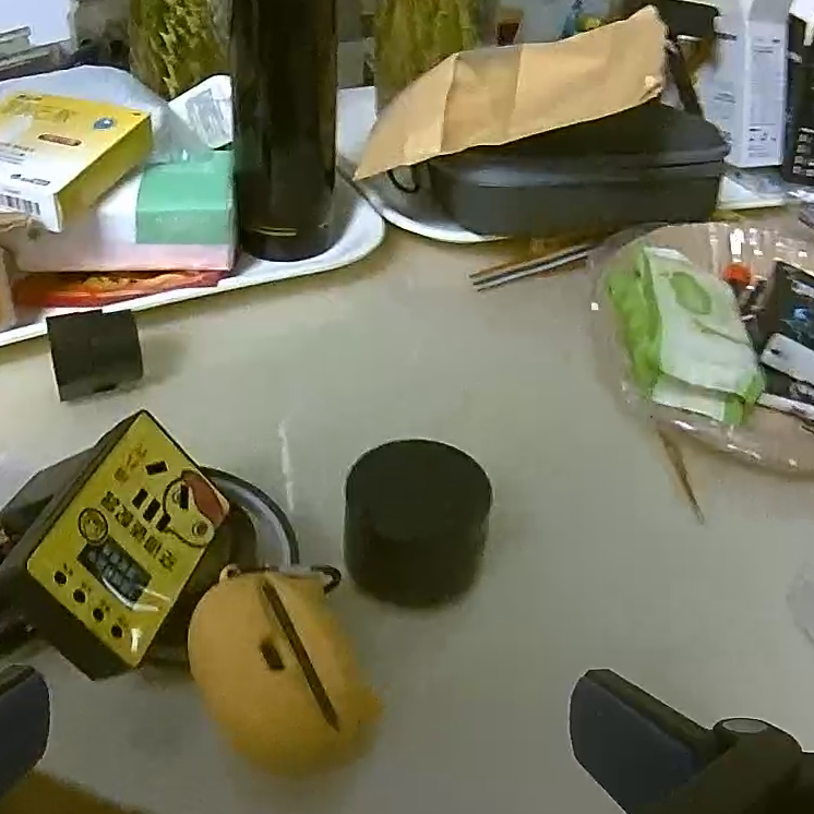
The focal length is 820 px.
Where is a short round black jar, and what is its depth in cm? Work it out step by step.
Pixel: (419, 518)
Edge pixels: (402, 607), (427, 440)
Size in the image = sqrt((427 - 402)**2 + (607 - 440)**2) = 169 px
Actual size ~ 6.8 cm
Depth = focal length * actual size / size in the image = 820 * 6.8 / 169 = 33.0 cm
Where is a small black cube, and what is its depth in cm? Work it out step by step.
Pixel: (97, 351)
Edge pixels: (51, 361), (140, 342)
Size in the image = sqrt((140 - 51)**2 + (361 - 342)**2) = 91 px
Actual size ~ 4.6 cm
Depth = focal length * actual size / size in the image = 820 * 4.6 / 91 = 41.5 cm
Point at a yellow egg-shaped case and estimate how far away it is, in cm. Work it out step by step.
Pixel: (282, 674)
Edge pixels: (244, 570), (313, 771)
Size in the image = sqrt((313 - 244)**2 + (771 - 570)**2) = 213 px
Actual size ~ 7.2 cm
Depth = focal length * actual size / size in the image = 820 * 7.2 / 213 = 27.7 cm
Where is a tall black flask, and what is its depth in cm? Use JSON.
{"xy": [282, 69], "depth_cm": 42.7}
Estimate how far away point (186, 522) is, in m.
0.299
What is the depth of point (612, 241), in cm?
46.9
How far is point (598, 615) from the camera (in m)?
0.319
